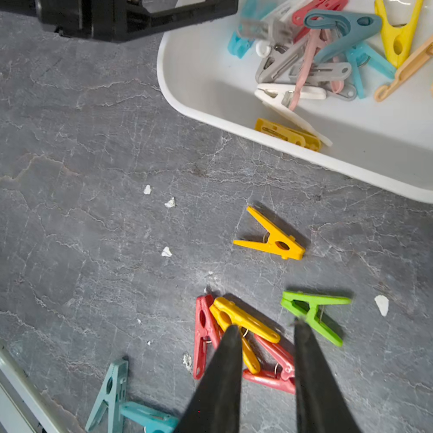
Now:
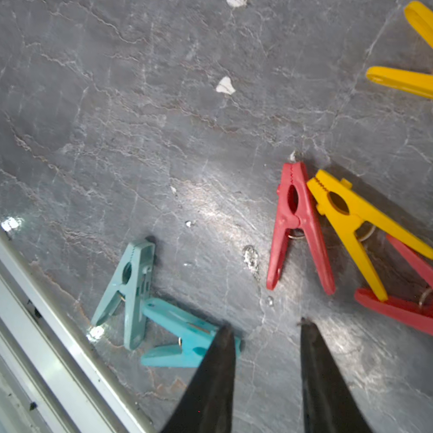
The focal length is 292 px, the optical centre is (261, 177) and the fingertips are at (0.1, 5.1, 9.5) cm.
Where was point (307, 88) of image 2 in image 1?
[209, 250]
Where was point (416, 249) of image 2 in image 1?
[266, 339]
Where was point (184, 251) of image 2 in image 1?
[147, 363]
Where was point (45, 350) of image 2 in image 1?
out of view
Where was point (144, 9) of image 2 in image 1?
[120, 210]
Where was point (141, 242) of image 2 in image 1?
[119, 361]
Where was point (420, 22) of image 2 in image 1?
[254, 214]
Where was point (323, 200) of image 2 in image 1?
[218, 317]
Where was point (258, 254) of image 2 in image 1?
[191, 356]
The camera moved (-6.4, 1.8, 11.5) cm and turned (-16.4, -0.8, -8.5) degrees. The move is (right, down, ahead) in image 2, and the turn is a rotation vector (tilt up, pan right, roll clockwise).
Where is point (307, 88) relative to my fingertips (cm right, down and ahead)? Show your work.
In image 1: (209, 250)
Lens distortion: small
With the camera's turn undone = (209, 250) rotated by (16.4, 0.8, 8.5) degrees = (211, 157)
Parallax in x = 211 - 307 = -96 px
Pixels from centre = 211 - 261 = -50 px
Depth = (focal length * move right - pixels from centre * move ahead) / parallax = (292 * (-6.4) - (-50) * 11.5) / (-96) = (-1868.8 - (-575)) / (-96) = -1293.8 / (-96) = 13.5 cm
Right of the camera ≈ 2.1 cm
Down from the camera ≈ -3.8 cm
From the fingertips = (right, down, depth) - fingertips = (2.1, -3.8, 13.5) - (0.1, 5.1, 9.5) = (2.0, -8.9, 4.0) cm
Between the fingers? no
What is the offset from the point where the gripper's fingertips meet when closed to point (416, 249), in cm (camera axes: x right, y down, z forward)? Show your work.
In image 1: (266, 339)
Lens distortion: small
With the camera's turn undone = (266, 339) rotated by (16.4, 0.8, 8.5) degrees = (254, 242)
Parallax in x = 254 - 416 = -162 px
Pixels from centre = 254 - 261 = -7 px
Depth = (focal length * move right - pixels from centre * move ahead) / parallax = (292 * (-6.4) - (-7) * 11.5) / (-162) = (-1868.8 - (-80.5)) / (-162) = -1788.3 / (-162) = 11.0 cm
Right of the camera ≈ 5.8 cm
Down from the camera ≈ 2.5 cm
From the fingertips = (right, down, depth) - fingertips = (5.8, 2.5, 11.0) - (0.1, 5.1, 9.5) = (5.7, -2.6, 1.5) cm
Between the fingers? no
